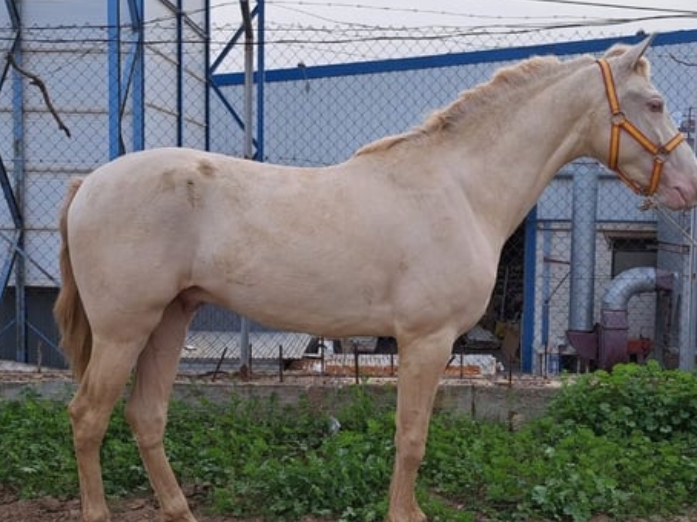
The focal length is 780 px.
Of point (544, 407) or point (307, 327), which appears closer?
point (307, 327)

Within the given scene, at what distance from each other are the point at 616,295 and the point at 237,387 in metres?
7.90

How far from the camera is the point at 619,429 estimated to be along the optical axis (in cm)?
465

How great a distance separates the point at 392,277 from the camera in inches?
127

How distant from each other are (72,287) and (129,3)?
5.77 metres

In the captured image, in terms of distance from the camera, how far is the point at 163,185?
321 centimetres

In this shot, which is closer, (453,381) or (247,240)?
(247,240)

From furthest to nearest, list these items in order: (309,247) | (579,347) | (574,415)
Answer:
(579,347) > (574,415) > (309,247)

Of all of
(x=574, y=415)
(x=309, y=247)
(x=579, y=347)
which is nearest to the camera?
(x=309, y=247)

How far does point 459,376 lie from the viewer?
18.3 feet

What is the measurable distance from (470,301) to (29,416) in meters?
3.05

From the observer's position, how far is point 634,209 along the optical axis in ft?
42.9

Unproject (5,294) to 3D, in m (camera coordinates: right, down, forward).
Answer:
(-4.02, 0.39, 9.16)

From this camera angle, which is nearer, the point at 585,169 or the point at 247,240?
the point at 247,240

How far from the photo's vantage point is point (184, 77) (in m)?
10.6

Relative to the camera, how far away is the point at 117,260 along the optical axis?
3.18 m

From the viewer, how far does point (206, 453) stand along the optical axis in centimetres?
440

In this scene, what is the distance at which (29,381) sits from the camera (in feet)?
17.5

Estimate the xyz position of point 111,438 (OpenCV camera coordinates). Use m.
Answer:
(-1.40, 1.05, 4.61)

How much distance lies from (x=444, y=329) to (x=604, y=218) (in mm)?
10683

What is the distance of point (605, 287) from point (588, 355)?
1.91 m

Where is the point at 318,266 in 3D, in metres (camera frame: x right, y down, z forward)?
(-0.12, 0.02, 3.18)

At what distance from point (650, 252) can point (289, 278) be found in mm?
11389
